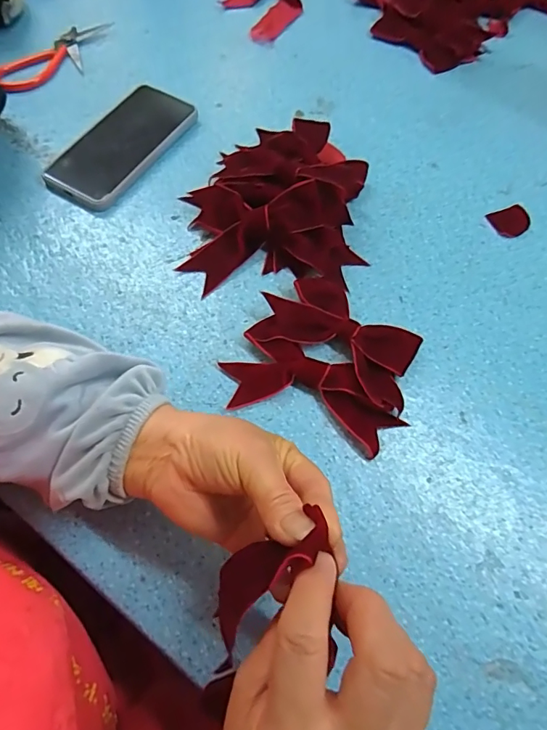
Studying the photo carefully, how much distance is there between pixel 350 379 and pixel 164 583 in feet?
0.635

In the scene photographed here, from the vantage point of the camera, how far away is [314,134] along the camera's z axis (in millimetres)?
462

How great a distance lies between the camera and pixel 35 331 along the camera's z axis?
0.973 feet

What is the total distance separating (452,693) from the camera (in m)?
0.285

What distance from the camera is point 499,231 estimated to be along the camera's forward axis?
45.1 cm

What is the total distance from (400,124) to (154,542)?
0.486m

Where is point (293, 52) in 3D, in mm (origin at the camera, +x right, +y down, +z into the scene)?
(24, -377, 559)

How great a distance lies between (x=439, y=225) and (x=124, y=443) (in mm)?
361

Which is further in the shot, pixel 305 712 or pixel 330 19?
pixel 330 19

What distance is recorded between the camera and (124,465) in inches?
10.33

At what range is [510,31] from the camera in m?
0.591

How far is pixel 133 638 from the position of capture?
1.278 feet

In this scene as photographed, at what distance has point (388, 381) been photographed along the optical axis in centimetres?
36.5

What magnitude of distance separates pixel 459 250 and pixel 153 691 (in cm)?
46.6

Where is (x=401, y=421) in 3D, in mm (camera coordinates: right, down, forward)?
(100, 44, 361)

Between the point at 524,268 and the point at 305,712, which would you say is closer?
the point at 305,712

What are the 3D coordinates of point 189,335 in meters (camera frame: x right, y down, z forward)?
(-0.070, -0.025, 0.387)

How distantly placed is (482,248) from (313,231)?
0.554ft

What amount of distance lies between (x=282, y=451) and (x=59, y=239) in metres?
0.304

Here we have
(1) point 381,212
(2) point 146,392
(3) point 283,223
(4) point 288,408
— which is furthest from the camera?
(1) point 381,212

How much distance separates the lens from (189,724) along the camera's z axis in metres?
0.372

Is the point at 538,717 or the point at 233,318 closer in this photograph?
the point at 538,717

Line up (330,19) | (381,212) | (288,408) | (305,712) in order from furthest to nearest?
(330,19)
(381,212)
(288,408)
(305,712)
